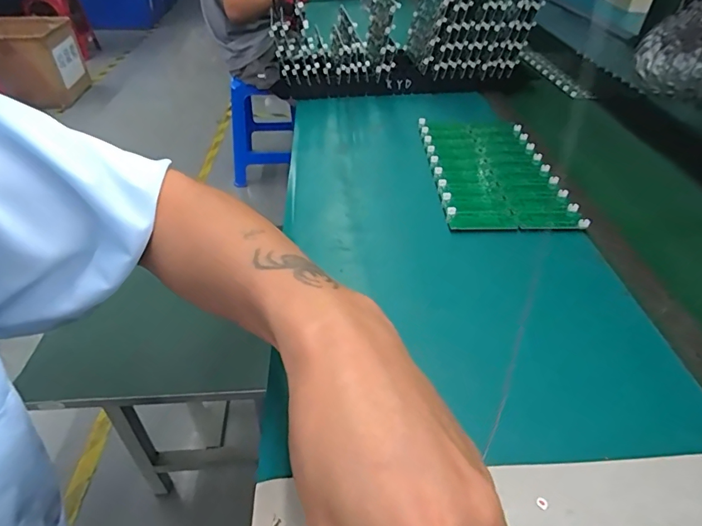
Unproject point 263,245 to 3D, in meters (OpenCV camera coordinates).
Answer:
(-0.049, -0.010, 0.249)

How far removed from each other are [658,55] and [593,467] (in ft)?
1.776

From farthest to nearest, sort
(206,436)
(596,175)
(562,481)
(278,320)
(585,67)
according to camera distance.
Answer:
(206,436) > (585,67) > (596,175) > (562,481) > (278,320)

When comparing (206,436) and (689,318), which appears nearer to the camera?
(689,318)

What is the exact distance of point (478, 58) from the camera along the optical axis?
2.297 feet

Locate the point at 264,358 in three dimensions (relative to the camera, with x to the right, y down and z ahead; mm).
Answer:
(-120, 132, 617)

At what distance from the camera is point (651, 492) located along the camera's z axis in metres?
0.252

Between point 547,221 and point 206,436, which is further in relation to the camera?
point 206,436

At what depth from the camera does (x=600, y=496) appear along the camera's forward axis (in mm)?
253

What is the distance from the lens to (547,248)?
433 millimetres

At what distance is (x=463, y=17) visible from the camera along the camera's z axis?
2.157ft

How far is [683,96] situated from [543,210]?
0.275m

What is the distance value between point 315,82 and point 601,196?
44.2cm

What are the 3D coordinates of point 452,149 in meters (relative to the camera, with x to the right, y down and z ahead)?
(0.133, -0.148, 0.582)

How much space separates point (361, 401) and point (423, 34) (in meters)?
0.700

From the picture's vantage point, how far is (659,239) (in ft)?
1.486

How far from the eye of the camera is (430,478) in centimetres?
15.6

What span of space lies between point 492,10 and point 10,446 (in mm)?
740

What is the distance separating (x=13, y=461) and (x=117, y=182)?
0.166 m

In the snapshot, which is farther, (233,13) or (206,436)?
(233,13)

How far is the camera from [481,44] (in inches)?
27.09

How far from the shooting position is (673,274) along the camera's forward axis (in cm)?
41.3

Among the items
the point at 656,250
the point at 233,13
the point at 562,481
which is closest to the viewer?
the point at 562,481
